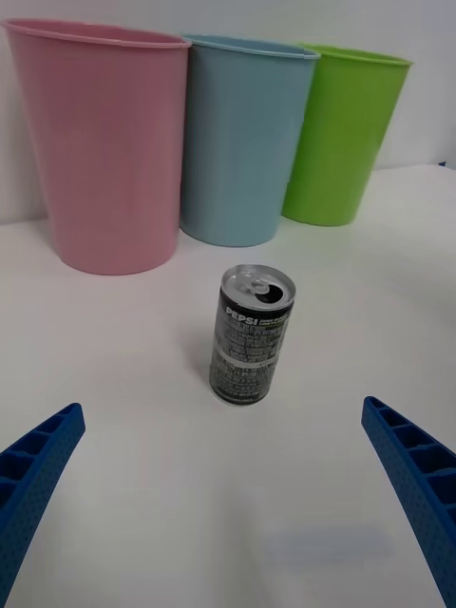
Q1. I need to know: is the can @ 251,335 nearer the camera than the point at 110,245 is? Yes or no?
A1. Yes

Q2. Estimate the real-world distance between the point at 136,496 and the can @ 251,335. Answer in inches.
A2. 4.9 inches

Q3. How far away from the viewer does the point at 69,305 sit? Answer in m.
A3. 0.376 meters

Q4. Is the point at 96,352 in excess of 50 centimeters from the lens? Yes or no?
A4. No

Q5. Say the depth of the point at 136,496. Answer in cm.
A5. 23.4 centimeters

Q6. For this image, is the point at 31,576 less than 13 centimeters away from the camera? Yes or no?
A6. No

